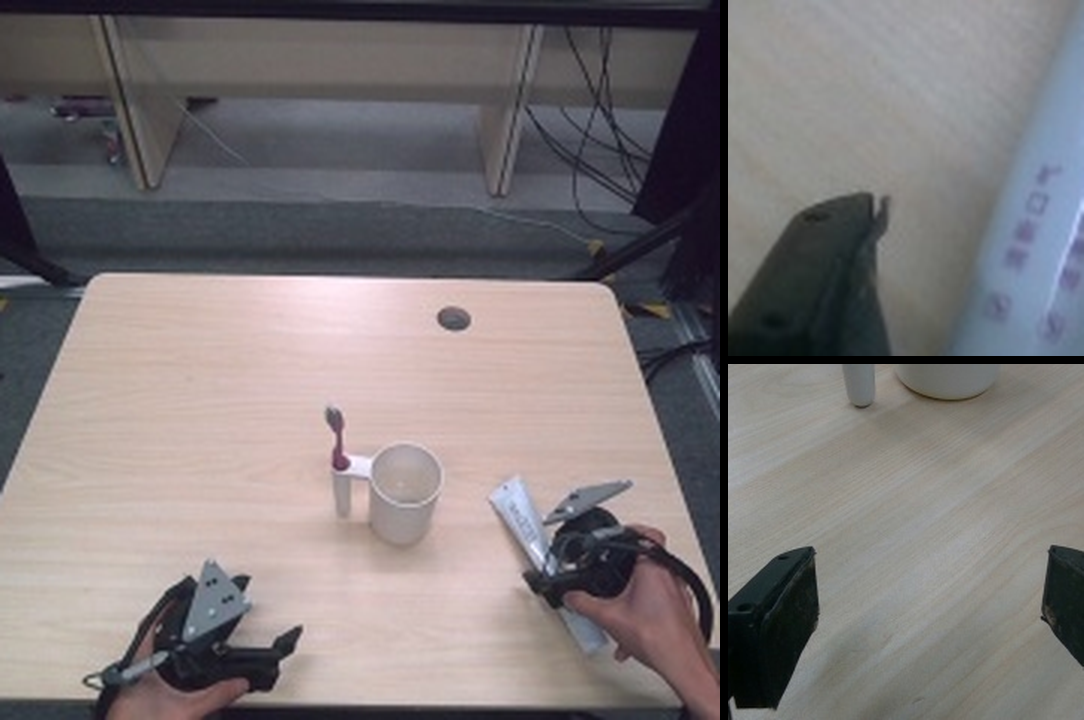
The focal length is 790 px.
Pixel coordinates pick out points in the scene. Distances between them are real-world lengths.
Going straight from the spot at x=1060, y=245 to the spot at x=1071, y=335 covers 1.1 cm.
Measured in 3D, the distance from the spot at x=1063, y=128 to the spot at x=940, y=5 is 4.1 cm.
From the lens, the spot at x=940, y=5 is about 13.2 cm away.
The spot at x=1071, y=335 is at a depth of 9.6 cm.
